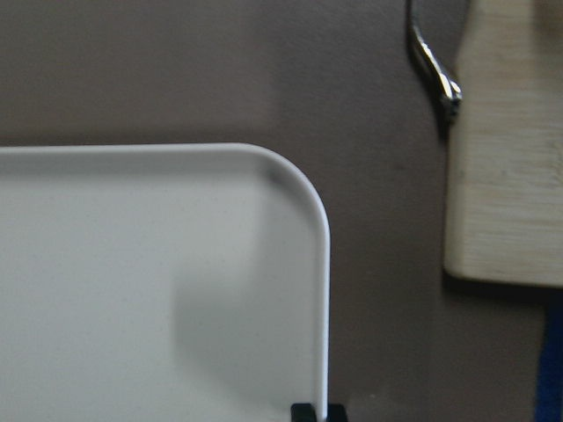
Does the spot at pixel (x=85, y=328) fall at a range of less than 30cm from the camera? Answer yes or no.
Yes
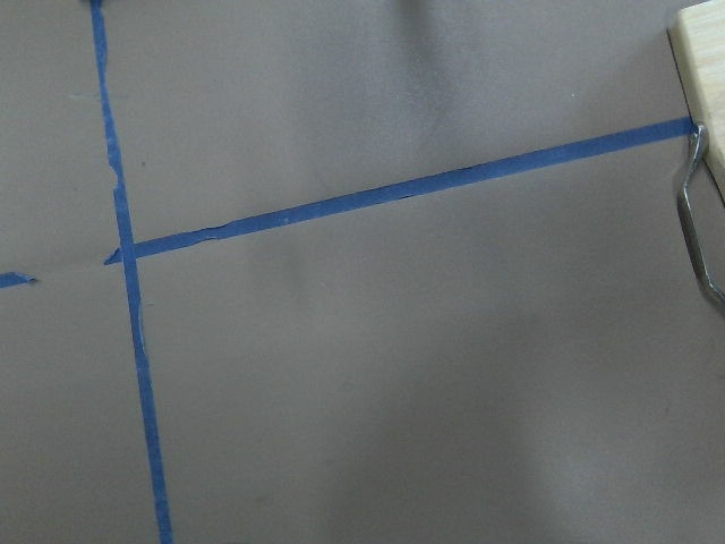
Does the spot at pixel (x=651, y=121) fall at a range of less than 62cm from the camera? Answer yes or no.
Yes
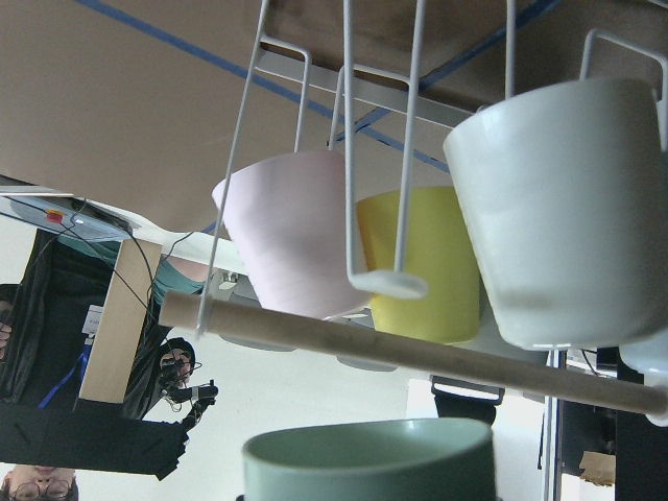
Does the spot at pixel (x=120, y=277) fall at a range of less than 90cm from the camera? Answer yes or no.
No
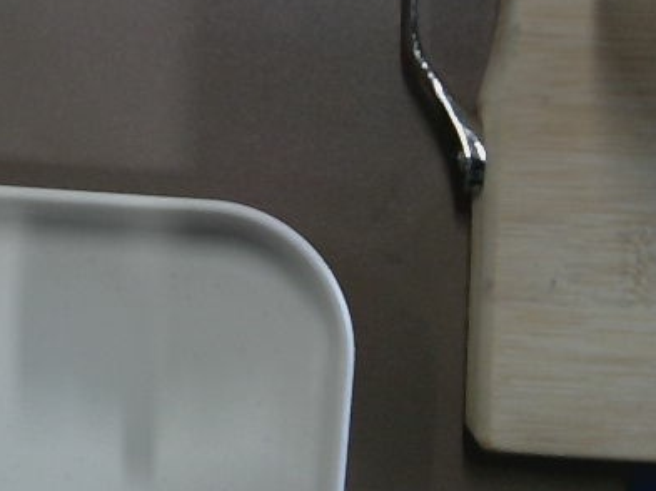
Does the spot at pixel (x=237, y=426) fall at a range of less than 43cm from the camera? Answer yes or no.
Yes
